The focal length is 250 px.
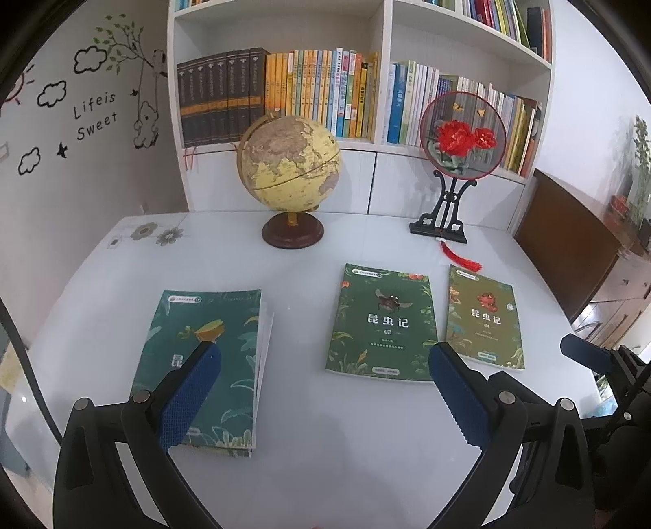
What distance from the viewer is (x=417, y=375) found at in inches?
12.17

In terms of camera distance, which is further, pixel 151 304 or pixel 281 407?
pixel 151 304

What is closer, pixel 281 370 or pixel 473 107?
pixel 281 370

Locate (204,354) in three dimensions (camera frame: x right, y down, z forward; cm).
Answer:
(-4.9, 3.4, 9.1)

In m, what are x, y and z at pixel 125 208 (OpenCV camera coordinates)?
(-1.439, -0.454, 1.356)

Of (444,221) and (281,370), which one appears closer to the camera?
(281,370)

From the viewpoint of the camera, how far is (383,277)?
0.455 meters

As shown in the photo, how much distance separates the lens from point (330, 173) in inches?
16.15

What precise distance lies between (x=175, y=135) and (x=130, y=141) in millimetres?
1485

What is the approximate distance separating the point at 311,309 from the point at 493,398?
13.68 inches

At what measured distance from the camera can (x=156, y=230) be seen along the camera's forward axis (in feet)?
1.827

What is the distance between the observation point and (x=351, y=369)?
317 millimetres

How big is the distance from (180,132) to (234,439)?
0.640m

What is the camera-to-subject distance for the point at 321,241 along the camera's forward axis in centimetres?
53.8

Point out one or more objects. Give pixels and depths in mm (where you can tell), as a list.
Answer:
- white bookcase (386,75): 400 mm
- black stand (445,208): 535 mm
- globe (290,170): 374 mm
- brown cabinet (570,252)
- white table (326,468): 219 mm
- teal book (234,373): 256 mm

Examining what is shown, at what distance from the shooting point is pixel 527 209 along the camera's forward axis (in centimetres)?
57.5

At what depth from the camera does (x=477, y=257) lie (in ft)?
1.726

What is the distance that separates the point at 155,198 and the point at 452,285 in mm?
2163
